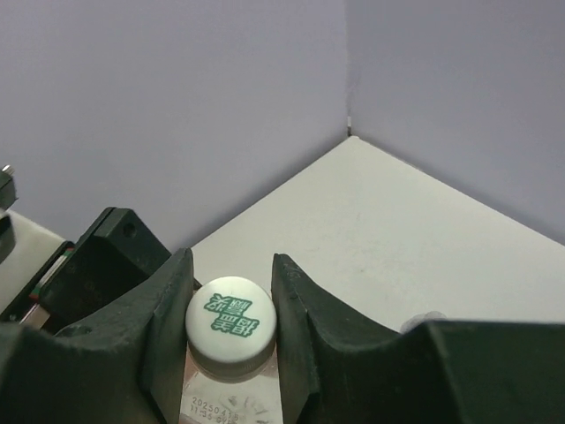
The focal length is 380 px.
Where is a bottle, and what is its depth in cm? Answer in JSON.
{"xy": [230, 379], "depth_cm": 11.5}
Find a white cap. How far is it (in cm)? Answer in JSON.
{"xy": [230, 314], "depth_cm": 11.9}
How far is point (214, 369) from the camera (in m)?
0.114
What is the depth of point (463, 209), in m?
0.755
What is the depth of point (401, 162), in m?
0.873
